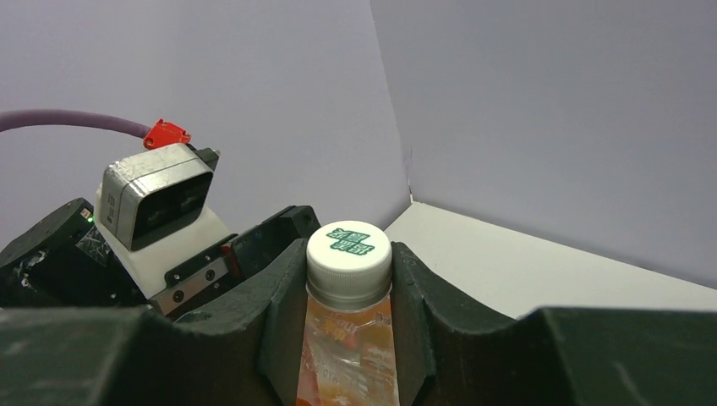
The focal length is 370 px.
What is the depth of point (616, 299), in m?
0.672
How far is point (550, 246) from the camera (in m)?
0.814
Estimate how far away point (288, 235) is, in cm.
23.0
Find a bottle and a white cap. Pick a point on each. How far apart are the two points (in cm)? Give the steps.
Bottle: at (347, 374), depth: about 13.9 cm
White cap: at (349, 244), depth: about 12.5 cm
Difference across the image: about 5.1 cm
Depth difference = 13.9 - 12.5 = 1.4 cm
Total distance = sqrt(difference across the image^2 + depth difference^2) = sqrt(5.1^2 + 1.4^2) = 5.3 cm
